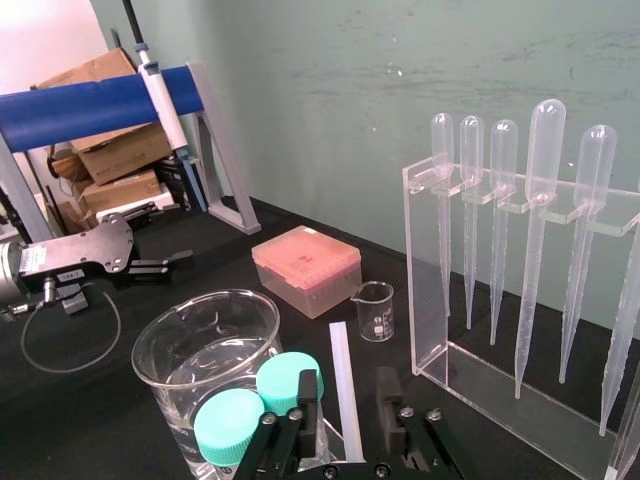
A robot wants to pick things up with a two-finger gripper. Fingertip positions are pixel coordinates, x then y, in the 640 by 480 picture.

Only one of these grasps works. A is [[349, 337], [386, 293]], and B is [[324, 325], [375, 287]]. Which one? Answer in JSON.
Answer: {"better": "A", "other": "slips"}

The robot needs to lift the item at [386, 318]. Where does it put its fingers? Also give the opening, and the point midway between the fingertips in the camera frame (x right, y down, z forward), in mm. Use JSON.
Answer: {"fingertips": [[343, 319], [405, 313]], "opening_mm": 63, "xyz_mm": [52, 71, 400]}

